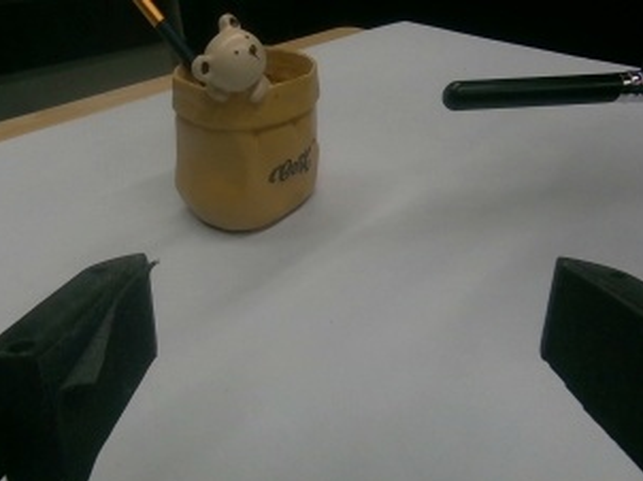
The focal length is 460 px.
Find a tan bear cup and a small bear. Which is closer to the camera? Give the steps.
Tan bear cup: pixel (245, 133), depth ~ 22.1 cm
Small bear: pixel (231, 67), depth ~ 19.5 cm
Compare the depths: 19.5 < 22.1
Answer: small bear
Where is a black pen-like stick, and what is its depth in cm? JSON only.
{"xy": [582, 90], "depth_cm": 19.2}
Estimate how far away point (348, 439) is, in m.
0.163
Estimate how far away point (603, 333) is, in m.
0.079
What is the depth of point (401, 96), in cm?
41.6
